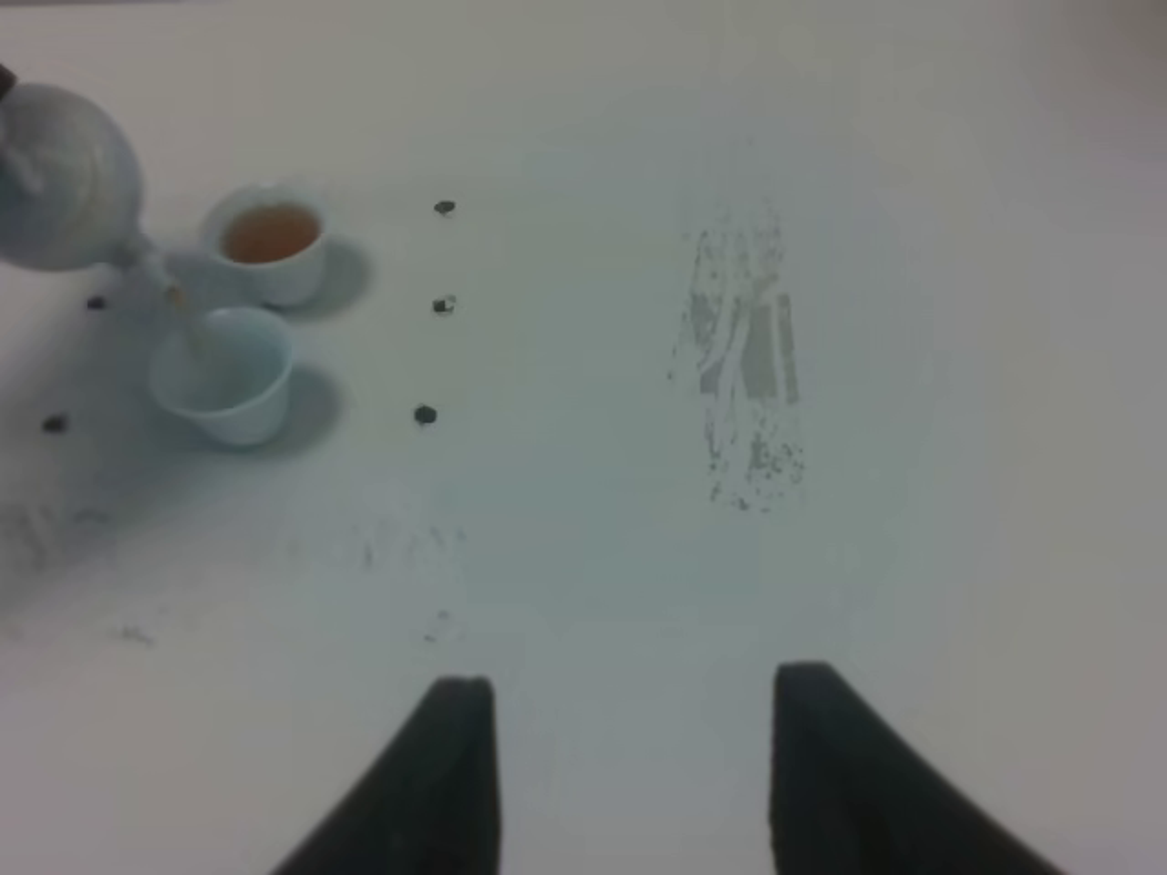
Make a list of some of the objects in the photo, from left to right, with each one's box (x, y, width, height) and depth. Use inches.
1. white cup: [150, 308, 144, 139]; 18.6 in
2. white cup: [201, 184, 127, 124]; 19.7 in

